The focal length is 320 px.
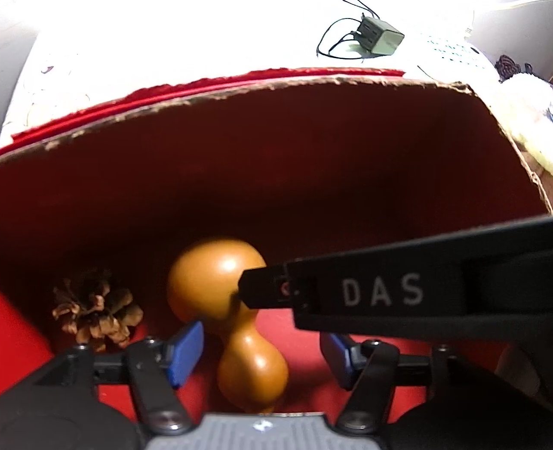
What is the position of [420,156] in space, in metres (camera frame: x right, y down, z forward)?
(0.101, -0.050, 0.207)

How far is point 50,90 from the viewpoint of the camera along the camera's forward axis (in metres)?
0.266

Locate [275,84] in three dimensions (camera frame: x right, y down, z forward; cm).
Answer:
(0.0, -5.6, 11.9)

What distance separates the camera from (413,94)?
14.9 cm

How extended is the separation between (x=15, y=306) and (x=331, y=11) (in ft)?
1.758

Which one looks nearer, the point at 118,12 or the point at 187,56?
the point at 187,56

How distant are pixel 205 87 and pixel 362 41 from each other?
13.14 inches

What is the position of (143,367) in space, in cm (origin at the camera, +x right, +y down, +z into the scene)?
(-3.7, 3.9, 7.8)

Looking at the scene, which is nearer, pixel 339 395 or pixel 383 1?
pixel 339 395

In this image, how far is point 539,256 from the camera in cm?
3.4

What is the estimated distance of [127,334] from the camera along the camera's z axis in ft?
0.517

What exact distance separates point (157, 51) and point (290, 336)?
328 millimetres

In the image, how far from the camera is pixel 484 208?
0.168 metres

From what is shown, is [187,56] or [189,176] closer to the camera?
[189,176]

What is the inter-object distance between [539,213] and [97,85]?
0.383m

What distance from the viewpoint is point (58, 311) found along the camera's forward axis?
0.458 ft

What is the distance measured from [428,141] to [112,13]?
0.450 m

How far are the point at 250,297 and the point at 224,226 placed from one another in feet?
0.306

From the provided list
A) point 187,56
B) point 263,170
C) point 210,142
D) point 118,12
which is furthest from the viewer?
point 118,12

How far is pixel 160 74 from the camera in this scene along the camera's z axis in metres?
0.292

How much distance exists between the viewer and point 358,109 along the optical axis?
0.488 feet

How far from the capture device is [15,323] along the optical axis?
12.5 centimetres

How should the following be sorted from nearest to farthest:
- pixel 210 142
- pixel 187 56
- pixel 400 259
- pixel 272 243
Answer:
pixel 400 259 < pixel 210 142 < pixel 272 243 < pixel 187 56
